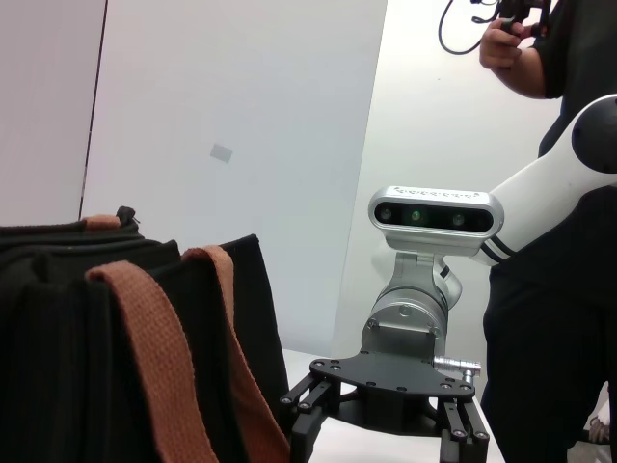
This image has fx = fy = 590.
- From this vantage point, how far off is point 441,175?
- About 1768 mm.
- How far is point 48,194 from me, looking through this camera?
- About 754 mm.
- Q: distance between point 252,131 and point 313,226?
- About 155 mm.
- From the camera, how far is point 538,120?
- About 1740 mm.
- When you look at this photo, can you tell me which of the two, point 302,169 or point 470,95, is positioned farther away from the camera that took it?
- Point 470,95.
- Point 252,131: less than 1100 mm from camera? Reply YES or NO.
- YES.
